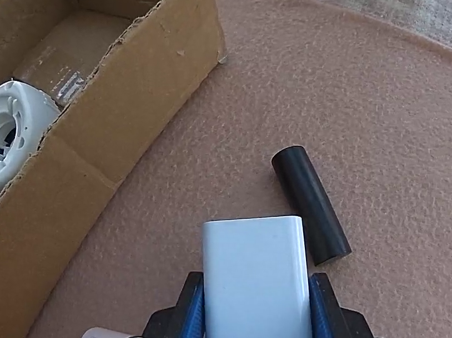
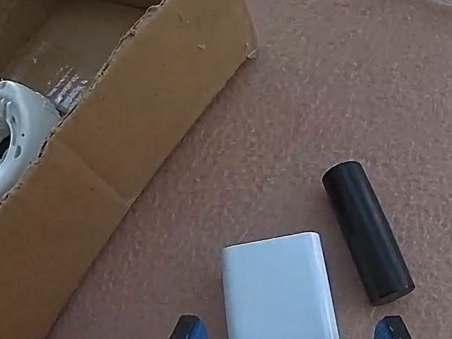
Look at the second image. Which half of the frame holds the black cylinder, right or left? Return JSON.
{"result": "right"}
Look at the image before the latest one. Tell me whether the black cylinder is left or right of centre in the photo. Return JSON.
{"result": "right"}
